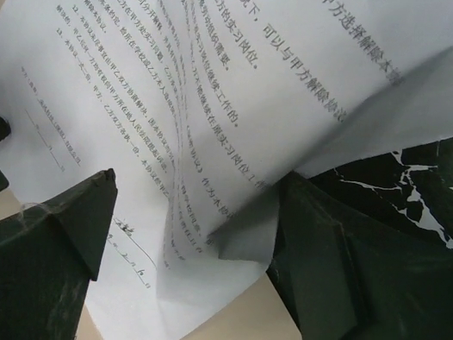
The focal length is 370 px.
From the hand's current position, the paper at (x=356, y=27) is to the right.
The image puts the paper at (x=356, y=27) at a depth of eleven centimetres.
